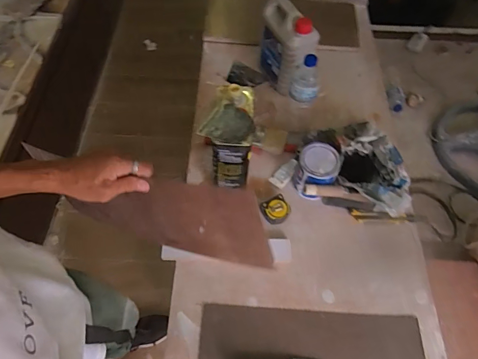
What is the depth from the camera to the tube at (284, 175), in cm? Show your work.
Edges: (296, 160), (274, 185)
Real size parallel to the image plane ≈ 9.3 cm
Apparent size = √((296 − 274)² + (185 − 160)²) = 33 px
Focal length ≈ 360 px
Depth = focal length × real size / apparent size = 360 × 9.3 / 33 = 101.5 cm
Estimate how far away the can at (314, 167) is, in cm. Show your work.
Edges: (324, 142), (308, 199)
Real size parallel to the image plane ≈ 15.1 cm
Apparent size = √((324 − 308)² + (199 − 142)²) = 59 px
Depth = focal length × real size / apparent size = 360 × 15.1 / 59 = 92.1 cm
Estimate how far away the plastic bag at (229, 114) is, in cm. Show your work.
Edges: (228, 83), (228, 143)
Real size parallel to the image plane ≈ 13.3 cm
Apparent size = 143 − 83 = 60 px
Depth = focal length × real size / apparent size = 360 × 13.3 / 60 = 79.8 cm
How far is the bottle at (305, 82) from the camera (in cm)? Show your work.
Edges: (313, 53), (301, 104)
Real size parallel to the image plane ≈ 13.3 cm
Apparent size = √((313 − 301)² + (104 − 53)²) = 52 px
Depth = focal length × real size / apparent size = 360 × 13.3 / 52 = 92.1 cm
